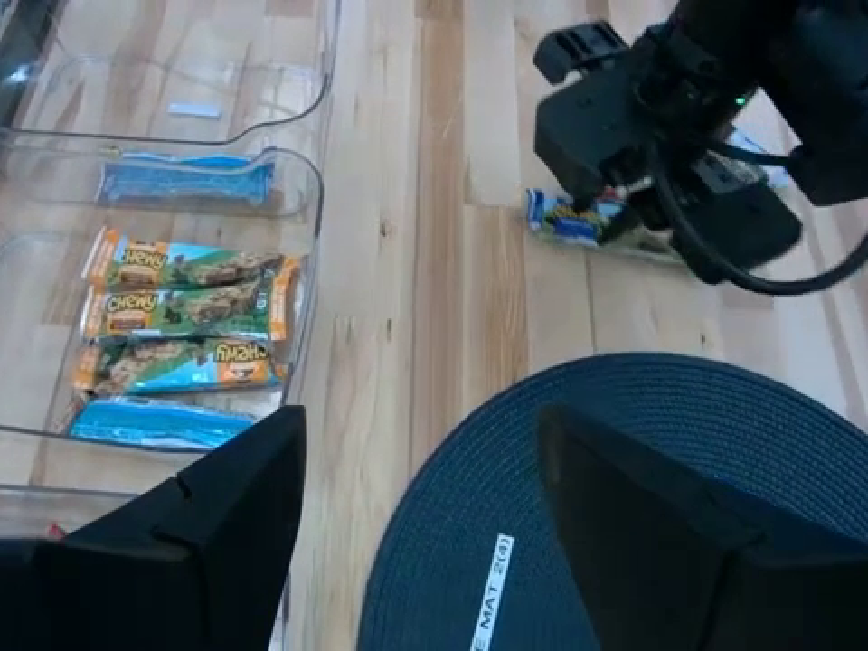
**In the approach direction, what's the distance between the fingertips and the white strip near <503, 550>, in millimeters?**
about 181 millimetres

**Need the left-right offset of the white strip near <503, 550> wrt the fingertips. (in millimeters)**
right by 66 millimetres

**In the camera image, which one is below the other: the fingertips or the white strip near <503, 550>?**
the white strip near <503, 550>

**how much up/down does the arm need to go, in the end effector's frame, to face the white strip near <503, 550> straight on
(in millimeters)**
down by 182 millimetres

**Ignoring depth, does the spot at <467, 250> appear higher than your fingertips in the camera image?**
yes

